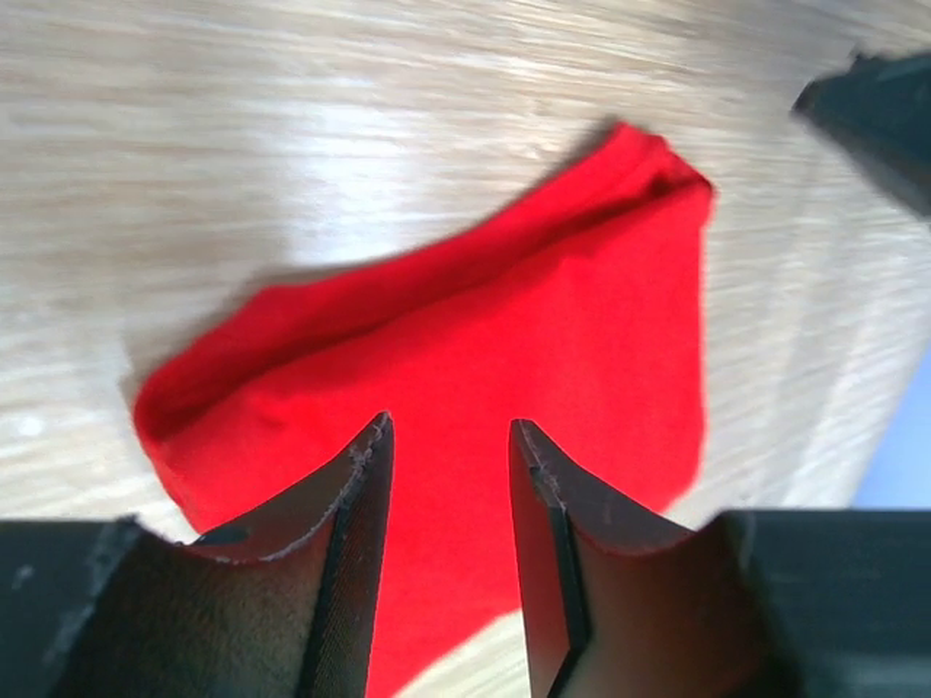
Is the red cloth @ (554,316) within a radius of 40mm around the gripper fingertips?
No
